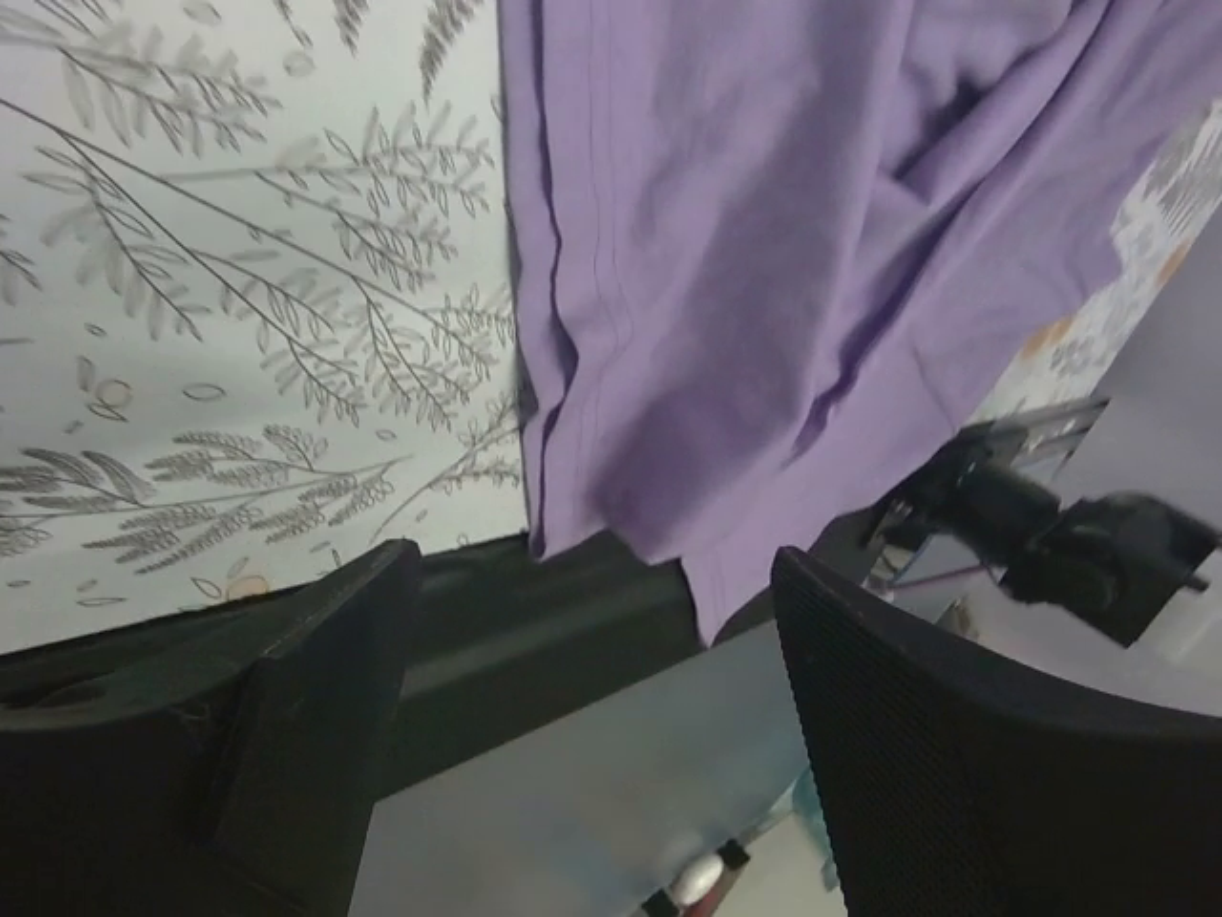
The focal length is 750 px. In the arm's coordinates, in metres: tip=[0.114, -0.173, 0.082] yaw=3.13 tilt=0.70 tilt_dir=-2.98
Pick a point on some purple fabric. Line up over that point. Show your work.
Purple fabric: at (804, 214)
Spot straight below the gripper: (410, 382)
Error right in the picture ≈ 0.111 m
Error up in the picture ≈ 0.022 m
Picture right, in the arm's axes = (cos(yaw), sin(yaw)) = (cos(3.13), sin(3.13)) = (-1.000, 0.012)
Picture up, in the arm's axes = (-sin(yaw), cos(yaw)) = (-0.012, -1.000)
Move = error right × picture right + error up × picture up = 0.111 × (-1.000, 0.012) + 0.022 × (-0.012, -1.000) = (-0.111, -0.021) m
New position = tip + move = (0.114, -0.173) + (-0.111, -0.021) = (0.003, -0.194) m
Length of the move = √((-0.111)² + (-0.021)²) = 0.113 m
Lined up to begin with (within 0.02 m)? 0.113 ≥ 0.02, so no
